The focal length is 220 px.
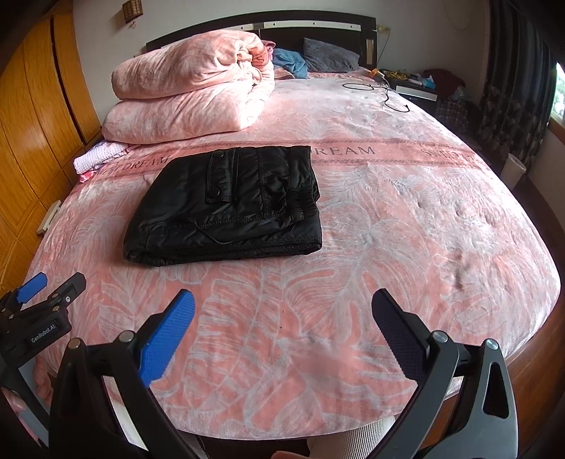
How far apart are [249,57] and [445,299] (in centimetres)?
94.8

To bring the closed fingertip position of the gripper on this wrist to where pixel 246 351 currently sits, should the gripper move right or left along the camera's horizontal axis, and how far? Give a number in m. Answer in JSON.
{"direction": "left", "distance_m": 0.049}

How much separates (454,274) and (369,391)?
0.240 m

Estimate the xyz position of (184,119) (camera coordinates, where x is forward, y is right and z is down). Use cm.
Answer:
(57.8, -32.3, -36.6)

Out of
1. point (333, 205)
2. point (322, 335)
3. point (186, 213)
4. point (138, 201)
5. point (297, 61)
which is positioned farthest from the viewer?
point (297, 61)

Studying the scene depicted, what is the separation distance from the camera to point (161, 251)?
28.4 centimetres

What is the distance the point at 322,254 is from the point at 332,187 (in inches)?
6.51

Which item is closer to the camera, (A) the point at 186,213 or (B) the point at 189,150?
(A) the point at 186,213

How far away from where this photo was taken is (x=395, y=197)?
404mm

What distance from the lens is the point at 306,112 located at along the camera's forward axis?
0.715 m

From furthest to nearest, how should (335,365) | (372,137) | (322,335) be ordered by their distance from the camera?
(372,137), (322,335), (335,365)

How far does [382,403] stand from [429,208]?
375mm

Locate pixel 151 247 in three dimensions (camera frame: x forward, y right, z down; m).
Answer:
(0.275, -0.194, 0.022)

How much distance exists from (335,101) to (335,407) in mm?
1003

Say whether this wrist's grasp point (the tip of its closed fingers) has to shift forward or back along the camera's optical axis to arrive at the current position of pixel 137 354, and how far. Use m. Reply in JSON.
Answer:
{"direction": "back", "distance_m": 0.071}

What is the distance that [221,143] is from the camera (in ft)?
1.918

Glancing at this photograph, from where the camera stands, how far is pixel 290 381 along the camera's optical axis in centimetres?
21.5

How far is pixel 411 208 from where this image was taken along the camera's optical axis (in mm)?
382

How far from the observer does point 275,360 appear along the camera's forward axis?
23.5 cm

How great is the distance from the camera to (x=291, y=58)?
1.139 meters

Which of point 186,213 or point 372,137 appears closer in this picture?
point 186,213

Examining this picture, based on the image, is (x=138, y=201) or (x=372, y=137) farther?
(x=372, y=137)

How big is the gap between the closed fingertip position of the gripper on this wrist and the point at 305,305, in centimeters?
16.7

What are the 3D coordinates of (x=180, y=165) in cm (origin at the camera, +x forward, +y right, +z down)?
(34.7, -18.8, -12.2)

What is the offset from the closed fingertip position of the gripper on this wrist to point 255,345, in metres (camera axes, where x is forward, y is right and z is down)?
(0.119, -0.038, 0.108)

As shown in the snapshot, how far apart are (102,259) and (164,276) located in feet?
0.623

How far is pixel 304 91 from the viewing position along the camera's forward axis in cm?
91.5
